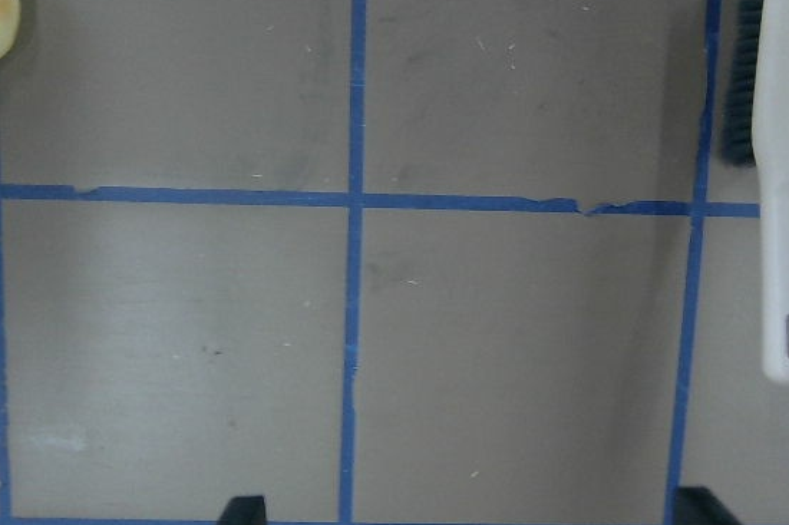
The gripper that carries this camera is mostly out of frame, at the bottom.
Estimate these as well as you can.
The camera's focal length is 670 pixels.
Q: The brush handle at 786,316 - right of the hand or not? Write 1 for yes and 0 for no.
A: 1
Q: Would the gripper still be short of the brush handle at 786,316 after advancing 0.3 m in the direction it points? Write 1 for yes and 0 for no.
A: 0
